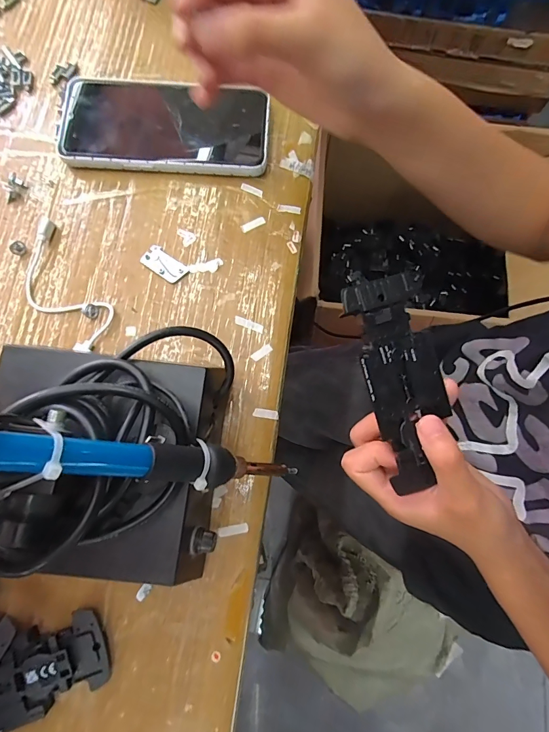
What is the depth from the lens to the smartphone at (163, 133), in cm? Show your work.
Edges: (59, 123), (268, 134)
Actual size across the view ≈ 17.1 cm
Apparent size = sqrt((268 - 59)^2 + (134 - 123)^2) = 209 px
Focal length ≈ 370 px
Distance = focal length * actual size / apparent size = 370 * 17.1 / 209 = 30.3 cm
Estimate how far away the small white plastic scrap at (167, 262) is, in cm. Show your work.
Edges: (145, 252), (182, 278)
Actual size across the view ≈ 3.5 cm
Apparent size = sqrt((182 - 145)^2 + (278 - 252)^2) = 45 px
Distance = focal length * actual size / apparent size = 370 * 3.5 / 45 = 28.8 cm
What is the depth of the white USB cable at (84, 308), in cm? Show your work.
Edges: (36, 230), (107, 330)
Actual size across the view ≈ 9.2 cm
Apparent size = sqrt((107 - 36)^2 + (330 - 230)^2) = 123 px
Distance = focal length * actual size / apparent size = 370 * 9.2 / 123 = 27.7 cm
